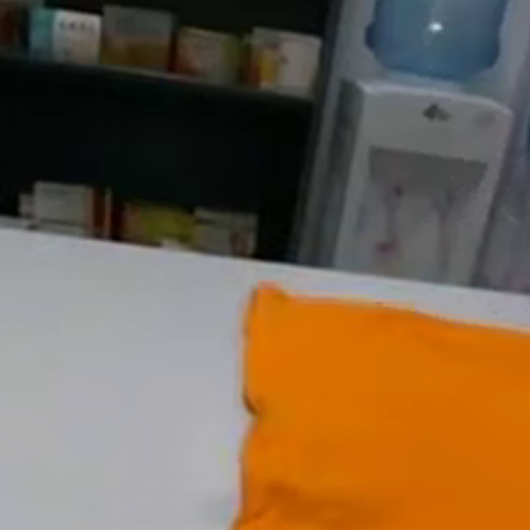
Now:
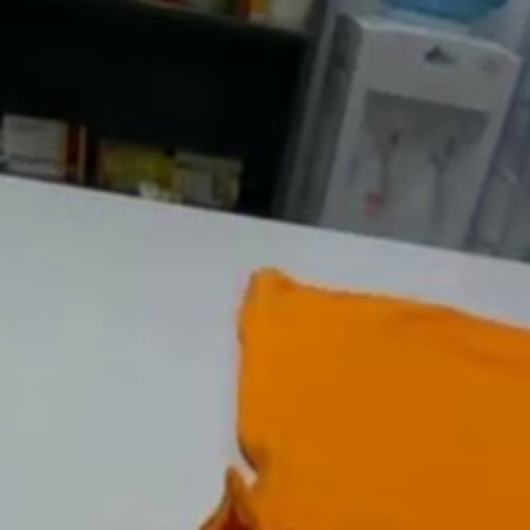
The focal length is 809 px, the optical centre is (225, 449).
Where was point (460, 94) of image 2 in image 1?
[458, 147]
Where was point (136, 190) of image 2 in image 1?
[159, 243]
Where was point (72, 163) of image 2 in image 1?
[98, 224]
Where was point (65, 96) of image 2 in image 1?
[91, 164]
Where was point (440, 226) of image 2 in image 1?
[446, 269]
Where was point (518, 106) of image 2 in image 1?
[515, 156]
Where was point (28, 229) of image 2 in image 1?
[70, 278]
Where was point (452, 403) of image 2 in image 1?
[426, 404]
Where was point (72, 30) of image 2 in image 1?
[96, 104]
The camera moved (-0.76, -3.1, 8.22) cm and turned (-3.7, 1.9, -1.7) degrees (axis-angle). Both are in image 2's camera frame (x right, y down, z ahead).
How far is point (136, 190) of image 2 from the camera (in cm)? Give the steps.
In image 1: (159, 243)
Lens distortion: small
With the camera's turn undone = (159, 243) rotated by (3.7, -1.9, 1.7) degrees = (137, 183)
Disparity in y = 183 − 190 = -7 px, too small to triangulate
Depth by eye ≈ 172.2 cm
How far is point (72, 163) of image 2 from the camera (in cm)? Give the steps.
In image 1: (98, 224)
Lens distortion: small
With the camera's turn undone = (98, 224) rotated by (3.7, -1.9, 1.7) degrees = (75, 161)
Disparity in x = 75 − 72 = 3 px, too small to triangulate
Depth by eye ≈ 174.9 cm
